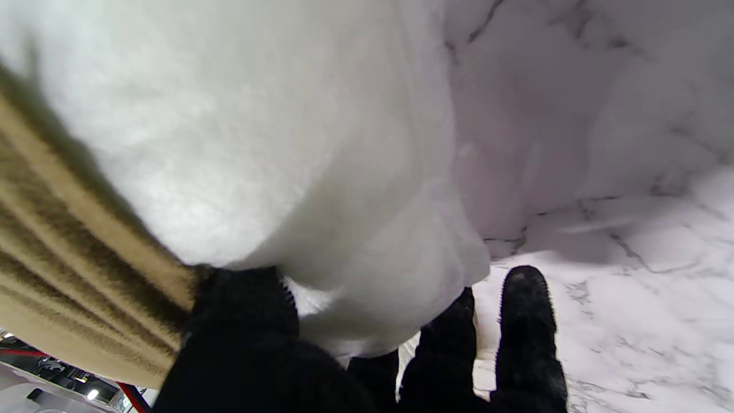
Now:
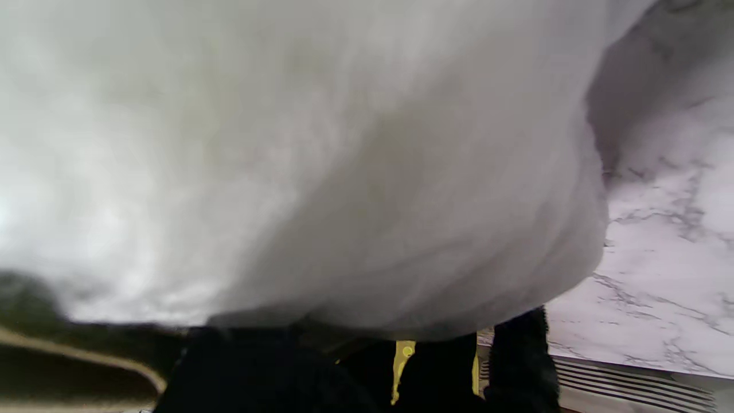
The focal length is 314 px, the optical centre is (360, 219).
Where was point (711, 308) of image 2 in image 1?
out of view
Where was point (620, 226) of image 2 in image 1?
[657, 387]
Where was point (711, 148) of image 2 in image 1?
[715, 349]
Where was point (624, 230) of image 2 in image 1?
[661, 390]
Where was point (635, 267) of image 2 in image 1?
out of view
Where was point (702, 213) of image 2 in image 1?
[728, 391]
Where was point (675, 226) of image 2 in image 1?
[708, 396]
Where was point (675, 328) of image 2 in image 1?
out of view
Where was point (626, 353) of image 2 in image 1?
out of view
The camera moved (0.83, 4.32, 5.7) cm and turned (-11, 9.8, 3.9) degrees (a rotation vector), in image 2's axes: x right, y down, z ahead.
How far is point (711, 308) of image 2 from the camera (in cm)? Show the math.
Match in image 1: out of view, so can't triangulate
Estimated depth: about 19.6 cm
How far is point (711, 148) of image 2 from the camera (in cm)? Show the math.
Match in image 1: (715, 349)
Lens distortion: too large to triangulate
Estimated depth: about 10.8 cm
